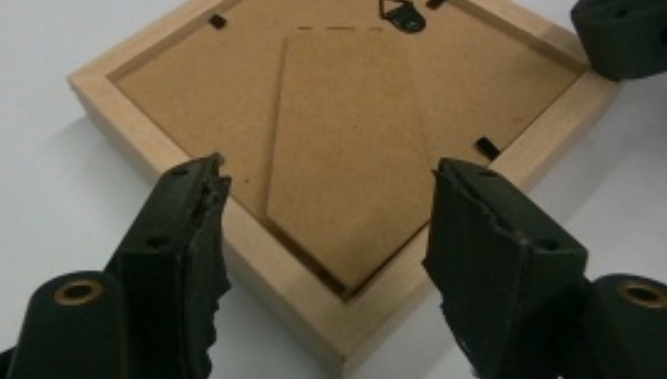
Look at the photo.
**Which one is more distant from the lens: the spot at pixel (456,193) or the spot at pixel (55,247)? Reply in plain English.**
Comparing the spot at pixel (456,193) with the spot at pixel (55,247), the object at greater depth is the spot at pixel (55,247).

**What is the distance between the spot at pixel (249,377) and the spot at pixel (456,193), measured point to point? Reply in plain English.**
Measured in 3D, the distance from the spot at pixel (249,377) to the spot at pixel (456,193) is 88 mm.

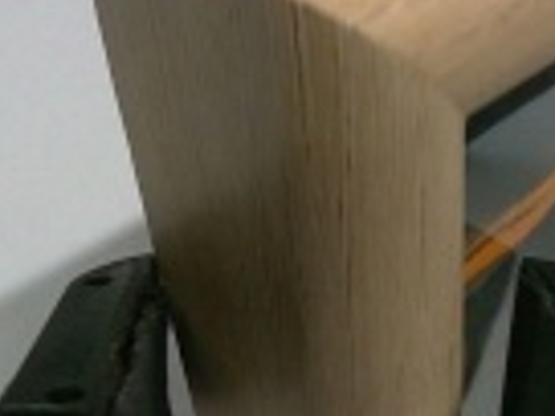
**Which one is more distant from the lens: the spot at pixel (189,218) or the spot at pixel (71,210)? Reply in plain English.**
Comparing the spot at pixel (189,218) with the spot at pixel (71,210), the object at greater depth is the spot at pixel (71,210).

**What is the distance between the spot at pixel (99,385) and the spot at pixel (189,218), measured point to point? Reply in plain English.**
Measured in 3D, the distance from the spot at pixel (99,385) to the spot at pixel (189,218) is 19 mm.

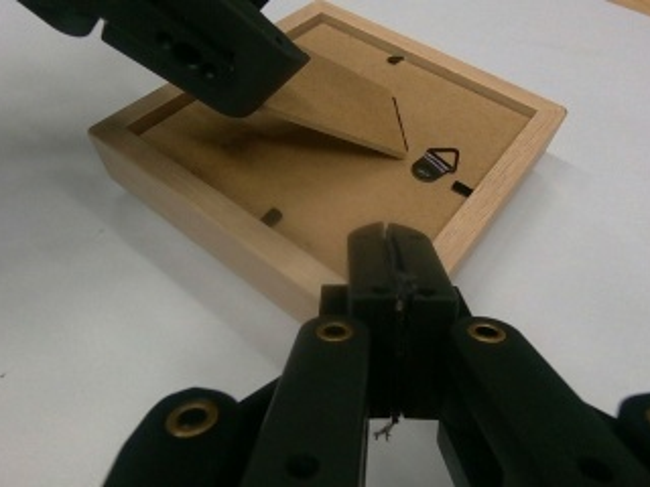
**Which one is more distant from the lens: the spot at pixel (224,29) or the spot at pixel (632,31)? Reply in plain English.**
Comparing the spot at pixel (224,29) with the spot at pixel (632,31), the object at greater depth is the spot at pixel (632,31).

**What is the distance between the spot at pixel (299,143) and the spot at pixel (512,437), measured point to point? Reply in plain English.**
Measured in 3D, the distance from the spot at pixel (299,143) to the spot at pixel (512,437) is 118 mm.

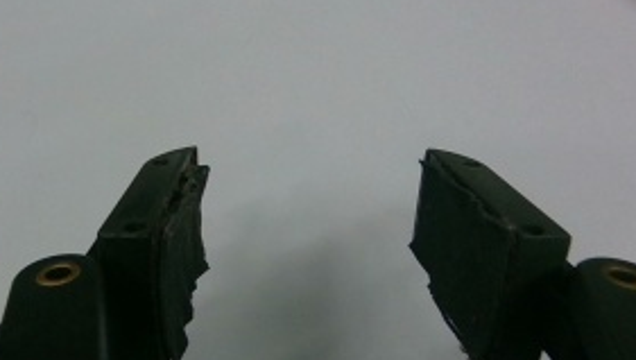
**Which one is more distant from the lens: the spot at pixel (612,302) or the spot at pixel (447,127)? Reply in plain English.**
Comparing the spot at pixel (612,302) with the spot at pixel (447,127), the object at greater depth is the spot at pixel (447,127).

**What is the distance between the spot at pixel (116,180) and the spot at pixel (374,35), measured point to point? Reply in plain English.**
Measured in 3D, the distance from the spot at pixel (116,180) to the spot at pixel (374,35) is 122 mm.

